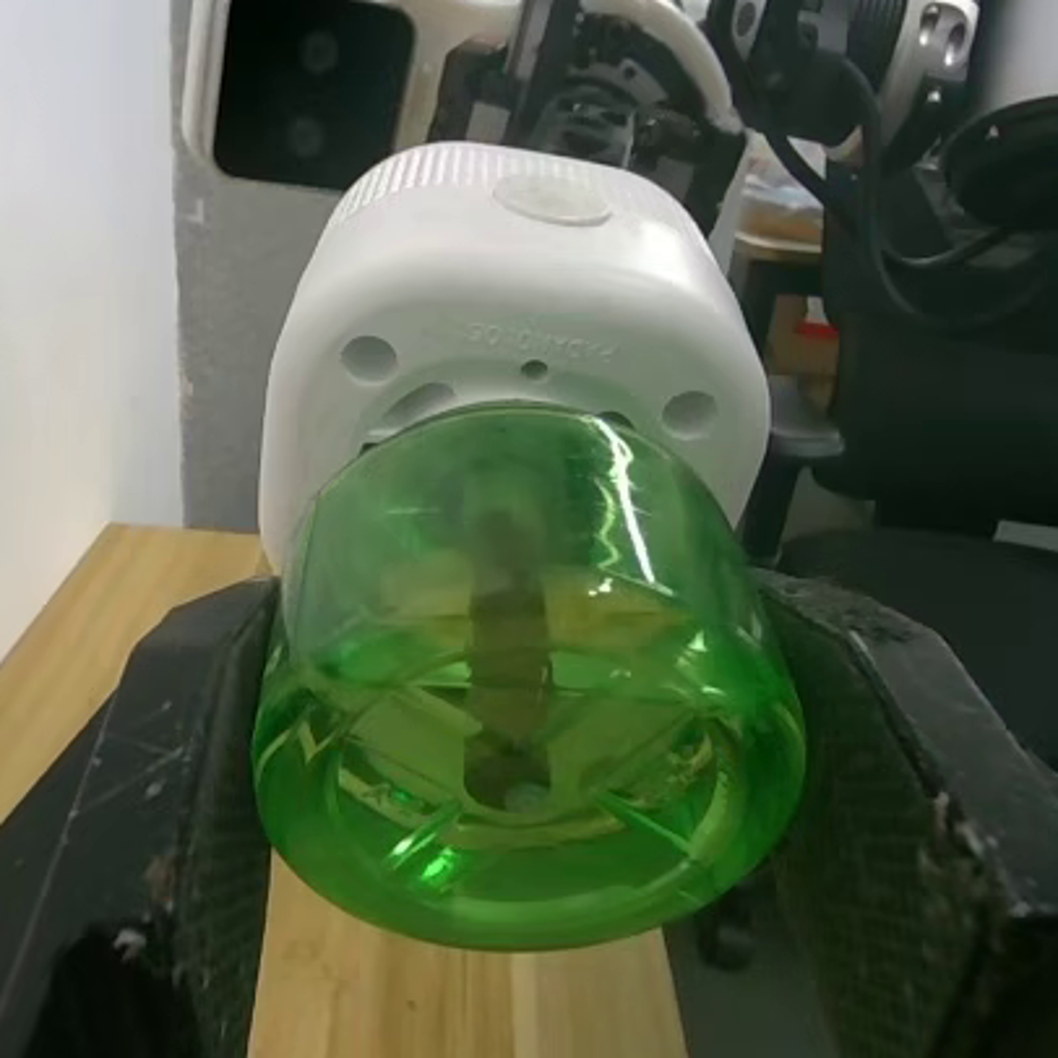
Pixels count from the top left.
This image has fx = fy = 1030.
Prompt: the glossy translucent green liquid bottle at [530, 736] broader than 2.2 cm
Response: Yes.

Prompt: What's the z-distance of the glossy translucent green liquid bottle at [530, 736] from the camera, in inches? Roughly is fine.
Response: Approx. 3 in.

